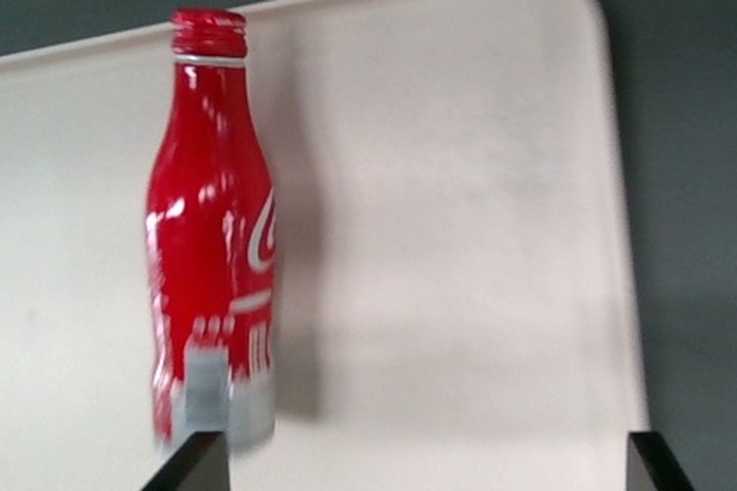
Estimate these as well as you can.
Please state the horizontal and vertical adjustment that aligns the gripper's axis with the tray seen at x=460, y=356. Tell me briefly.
It's 8 millimetres right and 30 millimetres down.
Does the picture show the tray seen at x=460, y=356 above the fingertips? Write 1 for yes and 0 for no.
1.
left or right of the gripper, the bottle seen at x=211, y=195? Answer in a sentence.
The bottle seen at x=211, y=195 is positioned to the gripper's left.
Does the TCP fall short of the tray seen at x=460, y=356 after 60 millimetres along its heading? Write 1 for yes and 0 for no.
1
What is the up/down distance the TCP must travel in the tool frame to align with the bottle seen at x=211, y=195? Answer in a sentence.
In the gripper frame, the vertical correction needed to align with the bottle seen at x=211, y=195 is 45 millimetres up.
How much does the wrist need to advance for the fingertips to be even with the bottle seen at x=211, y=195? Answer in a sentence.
The remaining forward travel before the fingers are even with the bottle seen at x=211, y=195 is 126 millimetres.
